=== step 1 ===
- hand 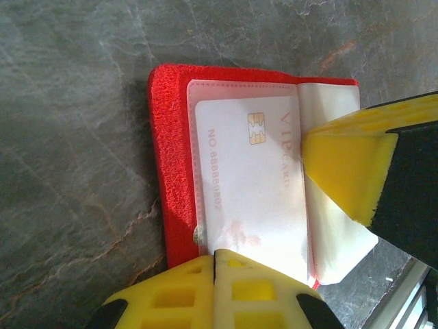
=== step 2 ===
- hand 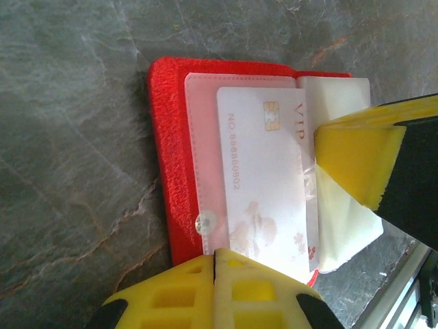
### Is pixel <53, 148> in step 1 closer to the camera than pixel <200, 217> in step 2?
yes

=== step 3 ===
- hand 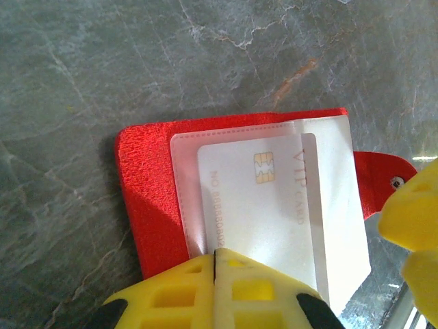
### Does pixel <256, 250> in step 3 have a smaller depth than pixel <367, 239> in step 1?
yes

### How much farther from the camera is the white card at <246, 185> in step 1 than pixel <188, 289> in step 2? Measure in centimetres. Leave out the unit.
2.8

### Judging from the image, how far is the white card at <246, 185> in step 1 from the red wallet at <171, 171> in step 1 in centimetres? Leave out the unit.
3.1

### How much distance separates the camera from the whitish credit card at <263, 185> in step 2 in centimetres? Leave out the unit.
10.6

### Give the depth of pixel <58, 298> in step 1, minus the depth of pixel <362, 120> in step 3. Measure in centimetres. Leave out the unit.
-13.3

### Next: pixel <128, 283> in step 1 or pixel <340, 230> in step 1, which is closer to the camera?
pixel <128, 283> in step 1

